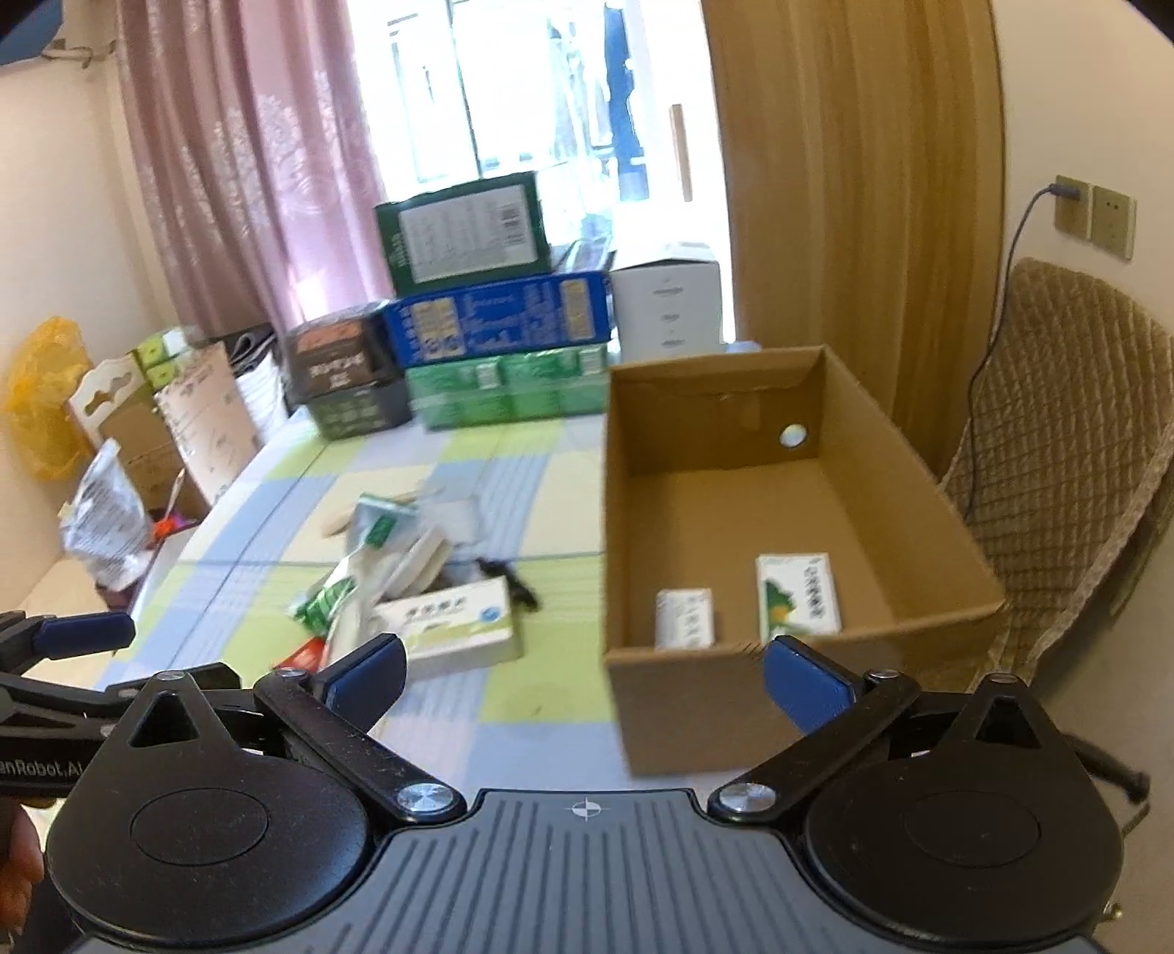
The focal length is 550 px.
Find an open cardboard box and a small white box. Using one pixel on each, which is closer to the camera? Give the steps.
Open cardboard box: pixel (916, 470), depth ~ 30.9 cm
Small white box: pixel (686, 616), depth ~ 37.5 cm
Depths: 30.9 < 37.5
Closer to the camera: open cardboard box
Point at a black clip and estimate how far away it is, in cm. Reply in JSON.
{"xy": [509, 579], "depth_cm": 45.1}
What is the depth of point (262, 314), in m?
1.576
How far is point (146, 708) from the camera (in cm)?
6.2
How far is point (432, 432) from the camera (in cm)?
71.0
